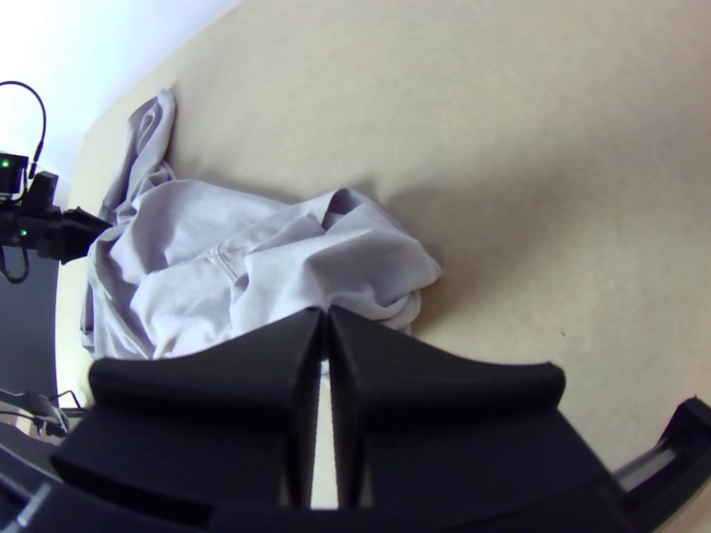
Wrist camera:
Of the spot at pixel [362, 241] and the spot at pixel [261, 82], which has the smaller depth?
spot at pixel [362, 241]
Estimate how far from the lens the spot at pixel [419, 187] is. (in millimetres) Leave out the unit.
223
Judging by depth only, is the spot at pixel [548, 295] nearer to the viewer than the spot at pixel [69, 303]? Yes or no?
Yes
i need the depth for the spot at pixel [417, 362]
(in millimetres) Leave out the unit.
58
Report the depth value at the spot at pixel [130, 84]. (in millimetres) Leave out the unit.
516
